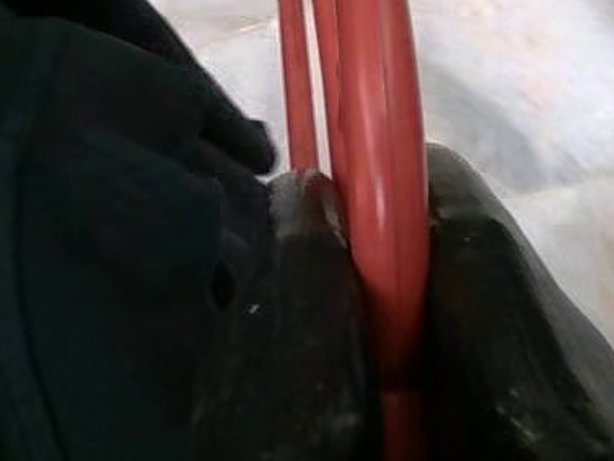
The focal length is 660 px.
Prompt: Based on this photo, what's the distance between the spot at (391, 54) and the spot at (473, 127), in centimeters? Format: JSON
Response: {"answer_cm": 67.2}

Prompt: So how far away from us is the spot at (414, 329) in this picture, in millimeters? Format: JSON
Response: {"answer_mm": 67}

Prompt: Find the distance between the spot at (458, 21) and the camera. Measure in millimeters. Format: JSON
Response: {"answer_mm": 722}

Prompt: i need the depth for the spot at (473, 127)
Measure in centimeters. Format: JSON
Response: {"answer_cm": 71.1}

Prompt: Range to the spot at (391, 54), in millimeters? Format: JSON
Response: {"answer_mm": 67}

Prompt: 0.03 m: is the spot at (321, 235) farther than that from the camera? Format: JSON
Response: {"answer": true}

